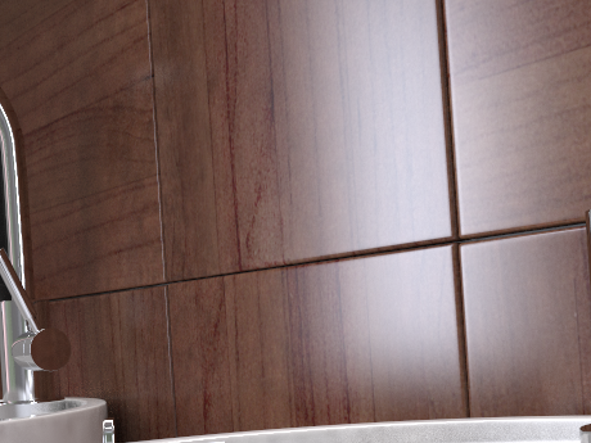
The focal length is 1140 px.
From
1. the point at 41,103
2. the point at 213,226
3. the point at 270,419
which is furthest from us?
the point at 41,103

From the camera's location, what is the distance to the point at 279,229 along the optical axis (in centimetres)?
72

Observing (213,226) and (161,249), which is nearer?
(213,226)

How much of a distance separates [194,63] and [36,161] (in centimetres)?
29

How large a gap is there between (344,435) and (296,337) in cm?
18

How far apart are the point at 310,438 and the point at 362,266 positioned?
15 cm

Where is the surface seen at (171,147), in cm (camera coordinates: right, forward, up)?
(-9, 83, 5)

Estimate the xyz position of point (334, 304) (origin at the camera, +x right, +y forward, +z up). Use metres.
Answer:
(0.02, 0.67, -0.05)

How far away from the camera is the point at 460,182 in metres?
0.58

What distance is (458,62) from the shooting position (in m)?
0.58

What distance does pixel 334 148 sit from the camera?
2.19ft

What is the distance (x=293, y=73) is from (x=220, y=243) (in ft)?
0.45

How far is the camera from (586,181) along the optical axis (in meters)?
0.51

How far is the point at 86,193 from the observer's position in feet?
3.13

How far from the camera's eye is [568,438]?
1.58 ft

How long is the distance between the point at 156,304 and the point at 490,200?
1.19ft

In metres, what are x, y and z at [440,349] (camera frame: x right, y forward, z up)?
(0.08, 0.59, -0.07)

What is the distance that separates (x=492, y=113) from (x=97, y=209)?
46cm

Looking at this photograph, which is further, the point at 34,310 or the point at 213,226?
the point at 34,310

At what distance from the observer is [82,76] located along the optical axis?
957 millimetres

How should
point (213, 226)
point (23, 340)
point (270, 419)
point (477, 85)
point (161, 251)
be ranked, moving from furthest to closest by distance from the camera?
point (23, 340)
point (161, 251)
point (213, 226)
point (270, 419)
point (477, 85)

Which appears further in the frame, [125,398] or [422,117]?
[125,398]

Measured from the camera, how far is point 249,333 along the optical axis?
746 millimetres
